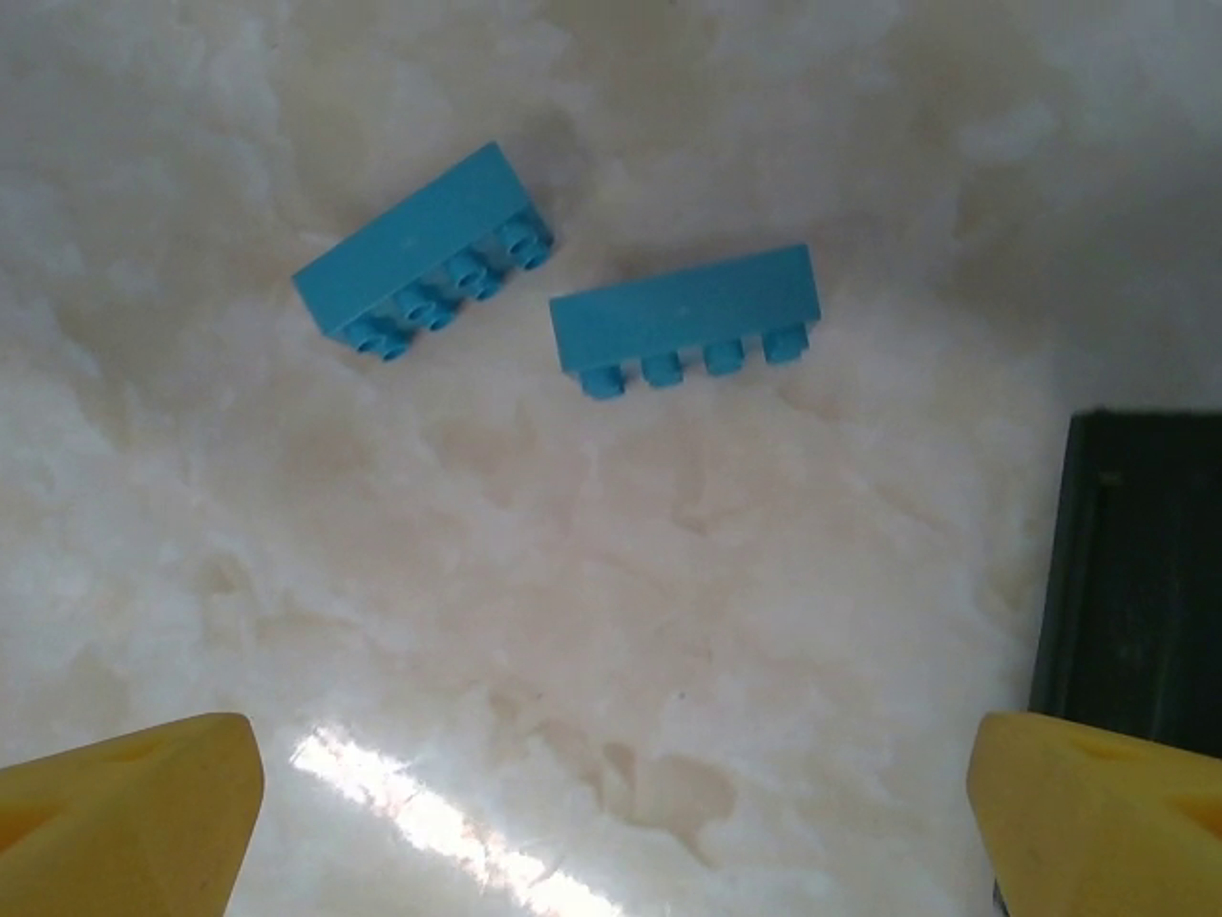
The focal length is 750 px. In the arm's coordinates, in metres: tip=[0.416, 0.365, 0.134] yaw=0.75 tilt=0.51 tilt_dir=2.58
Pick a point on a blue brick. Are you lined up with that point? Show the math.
Blue brick: at (711, 306)
Where the gripper would land: (672, 609)
Error right in the image ≈ 0.011 m
Error up in the image ≈ 0.077 m
Image right, in the arm's axes = (cos(yaw), sin(yaw)) = (cos(0.75), sin(0.75)) = (0.732, 0.682)
Image up, in the arm's axes = (-sin(yaw), cos(yaw)) = (-0.682, 0.732)
Move = error right × image right + error up × image up = 0.011 × (0.732, 0.682) + 0.077 × (-0.682, 0.732) = (-0.044, 0.064) m
Target = tip + move = (0.416, 0.365) + (-0.044, 0.064) = (0.372, 0.429) m
Distance to move = √((-0.044)² + 0.064²) = 0.078 m
Lined up (within 0.02 m)? 0.078 ≥ 0.02, so no
